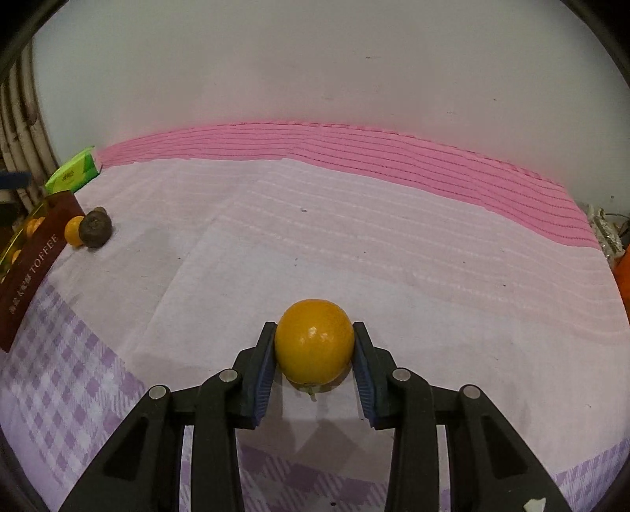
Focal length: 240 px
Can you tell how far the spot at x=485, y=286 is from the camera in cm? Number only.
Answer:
14.0
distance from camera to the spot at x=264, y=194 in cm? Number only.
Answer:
21.0
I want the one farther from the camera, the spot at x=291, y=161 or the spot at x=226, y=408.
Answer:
spot at x=291, y=161
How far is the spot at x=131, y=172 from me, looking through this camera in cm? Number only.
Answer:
29.1
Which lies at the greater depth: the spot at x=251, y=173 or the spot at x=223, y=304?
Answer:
spot at x=251, y=173
